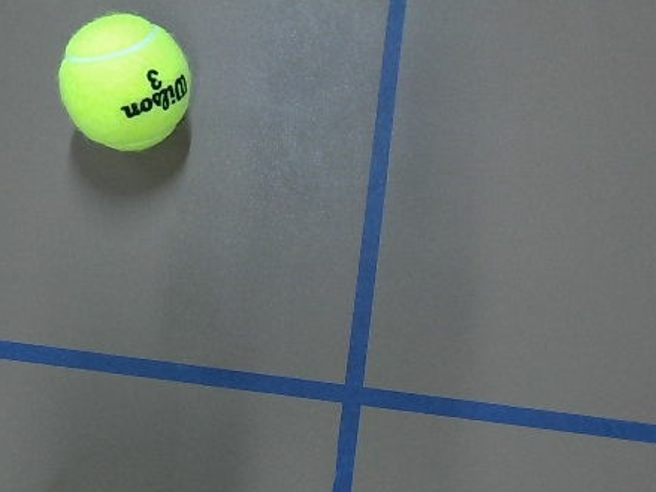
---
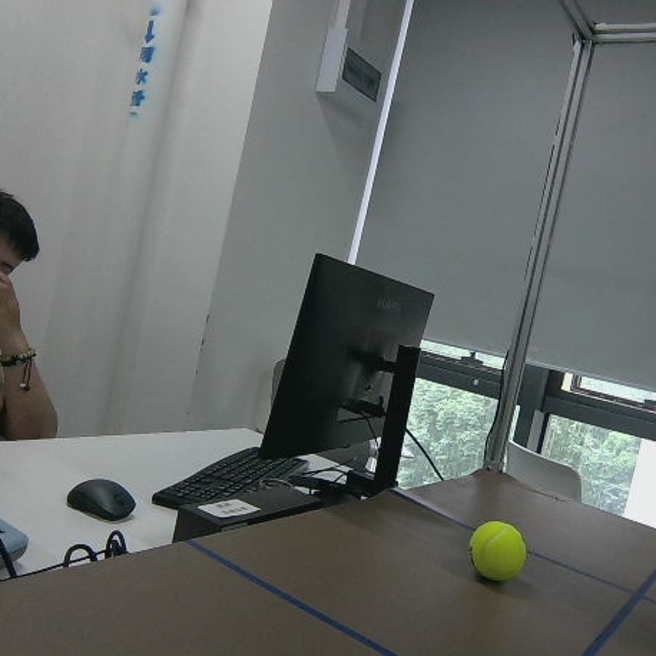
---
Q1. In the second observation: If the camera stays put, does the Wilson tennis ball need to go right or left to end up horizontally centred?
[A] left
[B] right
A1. A

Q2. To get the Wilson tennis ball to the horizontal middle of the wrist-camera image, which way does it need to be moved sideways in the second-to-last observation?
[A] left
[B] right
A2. B

